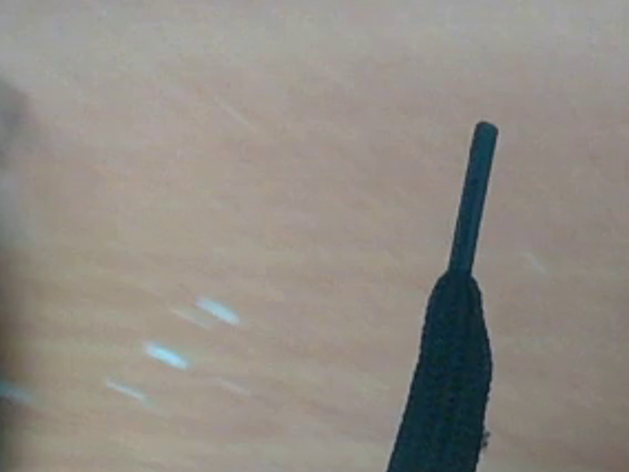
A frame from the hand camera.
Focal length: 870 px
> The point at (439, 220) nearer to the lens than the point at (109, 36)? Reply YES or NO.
YES
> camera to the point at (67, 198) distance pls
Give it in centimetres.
21.2 centimeters
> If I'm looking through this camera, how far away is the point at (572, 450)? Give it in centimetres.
16.3 centimeters
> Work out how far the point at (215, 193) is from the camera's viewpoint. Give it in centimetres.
20.0 centimeters
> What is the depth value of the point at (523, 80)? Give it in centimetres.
18.3 centimeters
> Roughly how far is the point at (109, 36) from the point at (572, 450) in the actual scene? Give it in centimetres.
14.5 centimeters
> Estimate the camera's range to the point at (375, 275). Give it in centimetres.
18.4 centimeters
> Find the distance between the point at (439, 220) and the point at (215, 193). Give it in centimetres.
5.2 centimeters
